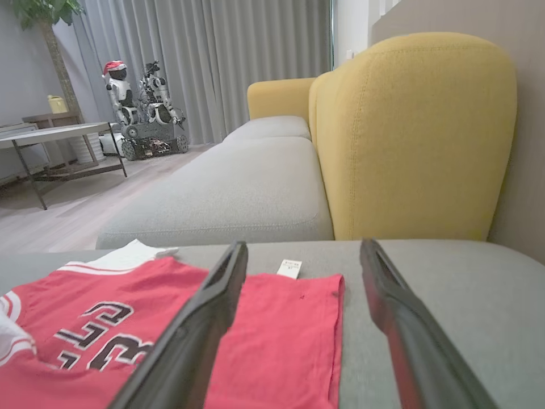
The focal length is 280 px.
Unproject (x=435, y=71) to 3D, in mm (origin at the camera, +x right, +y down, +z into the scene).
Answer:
(255, -208, 428)

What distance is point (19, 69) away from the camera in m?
2.813

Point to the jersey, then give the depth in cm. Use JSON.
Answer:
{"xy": [147, 309], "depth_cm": 30.5}

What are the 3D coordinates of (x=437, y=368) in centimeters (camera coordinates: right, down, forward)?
(3.7, 3.6, 5.6)

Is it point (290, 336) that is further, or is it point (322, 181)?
point (322, 181)

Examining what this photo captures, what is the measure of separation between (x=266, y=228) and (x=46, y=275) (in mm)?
373

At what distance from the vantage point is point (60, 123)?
2.757 metres

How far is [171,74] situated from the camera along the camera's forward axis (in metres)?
3.610

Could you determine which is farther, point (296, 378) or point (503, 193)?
point (503, 193)

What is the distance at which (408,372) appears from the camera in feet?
0.198

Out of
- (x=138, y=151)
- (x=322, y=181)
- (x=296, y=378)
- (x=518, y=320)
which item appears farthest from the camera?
(x=138, y=151)

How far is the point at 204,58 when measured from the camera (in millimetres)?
3516

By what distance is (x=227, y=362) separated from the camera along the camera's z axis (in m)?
0.237

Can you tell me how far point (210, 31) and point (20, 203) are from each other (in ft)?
8.498

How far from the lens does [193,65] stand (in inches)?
139.72

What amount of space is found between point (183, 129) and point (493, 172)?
134.12 inches

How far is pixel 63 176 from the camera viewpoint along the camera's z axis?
2.437m

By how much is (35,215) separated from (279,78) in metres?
2.783
